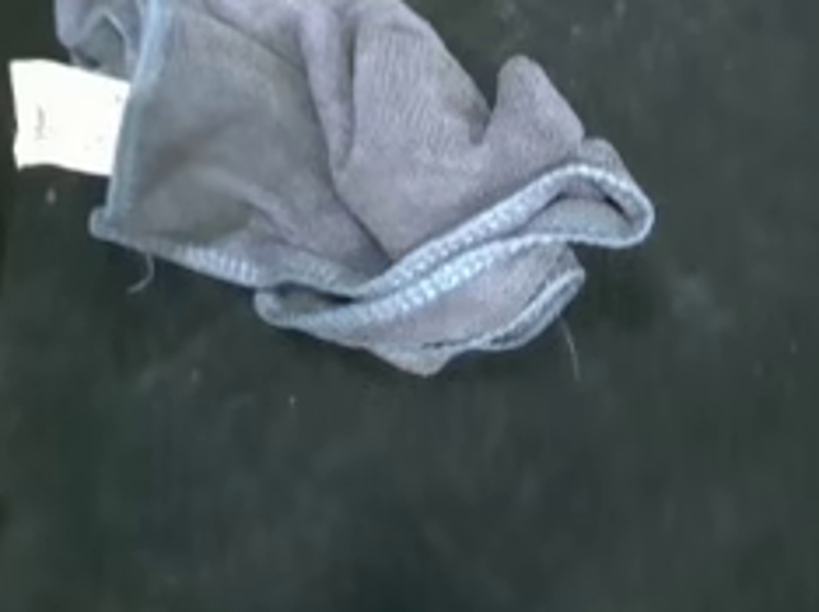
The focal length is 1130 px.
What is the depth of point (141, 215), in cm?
28.0
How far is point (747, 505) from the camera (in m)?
0.31
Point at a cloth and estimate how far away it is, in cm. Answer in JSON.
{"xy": [344, 148], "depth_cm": 27.2}
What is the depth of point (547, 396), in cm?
30.5
